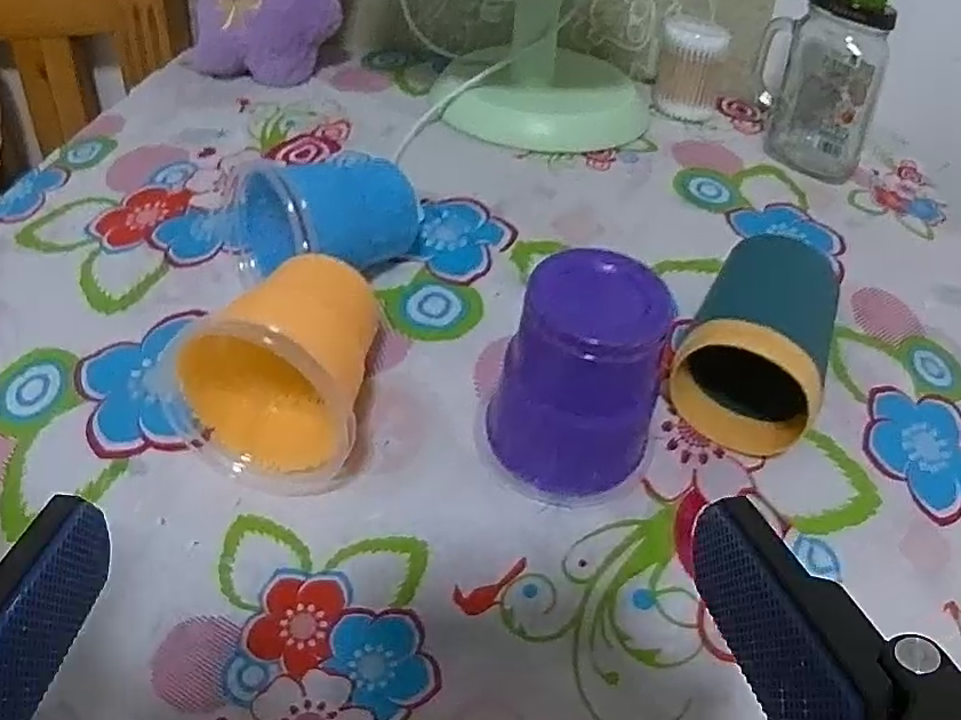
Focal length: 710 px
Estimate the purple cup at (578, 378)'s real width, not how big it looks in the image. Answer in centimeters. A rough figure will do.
roughly 6 cm
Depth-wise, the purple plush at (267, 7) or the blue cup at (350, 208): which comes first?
the blue cup
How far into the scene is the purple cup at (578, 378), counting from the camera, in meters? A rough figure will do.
roughly 0.23 m
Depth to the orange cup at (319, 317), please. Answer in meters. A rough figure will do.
roughly 0.26 m
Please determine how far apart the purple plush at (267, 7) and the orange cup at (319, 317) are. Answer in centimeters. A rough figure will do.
roughly 38 cm
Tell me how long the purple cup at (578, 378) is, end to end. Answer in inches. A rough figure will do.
roughly 4 in
